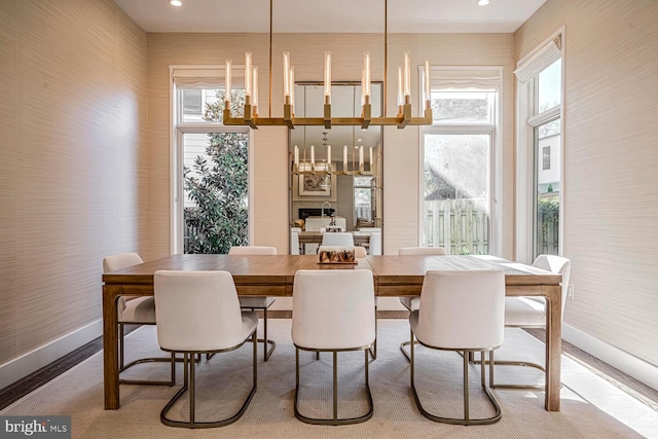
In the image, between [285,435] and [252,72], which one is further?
[252,72]

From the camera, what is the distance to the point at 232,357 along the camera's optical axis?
9.69 ft

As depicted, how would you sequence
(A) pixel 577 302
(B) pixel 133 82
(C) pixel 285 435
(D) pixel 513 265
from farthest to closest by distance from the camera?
(B) pixel 133 82 > (A) pixel 577 302 > (D) pixel 513 265 > (C) pixel 285 435

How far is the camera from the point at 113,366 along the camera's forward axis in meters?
2.18

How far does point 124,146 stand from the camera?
3902 mm

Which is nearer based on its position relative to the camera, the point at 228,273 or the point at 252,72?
the point at 228,273

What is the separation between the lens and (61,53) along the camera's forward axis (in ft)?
9.98

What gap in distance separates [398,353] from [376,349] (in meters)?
0.17

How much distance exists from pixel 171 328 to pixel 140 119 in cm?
306

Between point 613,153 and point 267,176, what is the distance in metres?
3.16

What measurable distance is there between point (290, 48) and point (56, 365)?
144 inches

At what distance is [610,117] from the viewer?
2871 mm

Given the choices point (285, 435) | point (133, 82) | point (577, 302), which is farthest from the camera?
point (133, 82)

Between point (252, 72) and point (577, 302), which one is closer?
point (252, 72)

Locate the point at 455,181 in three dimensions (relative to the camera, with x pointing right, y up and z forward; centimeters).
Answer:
(147, 44, 455)

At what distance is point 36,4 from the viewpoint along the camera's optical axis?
9.17 feet

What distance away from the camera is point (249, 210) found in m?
4.48

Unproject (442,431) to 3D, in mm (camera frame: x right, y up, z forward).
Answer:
(566, -1055, 1959)

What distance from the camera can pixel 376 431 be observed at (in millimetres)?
1954

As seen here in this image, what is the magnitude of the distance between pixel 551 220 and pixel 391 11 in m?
2.59

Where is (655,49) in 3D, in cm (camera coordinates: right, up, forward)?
(205, 107, 247)

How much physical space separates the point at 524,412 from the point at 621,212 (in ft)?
5.24

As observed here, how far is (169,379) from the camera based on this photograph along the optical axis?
8.48 ft
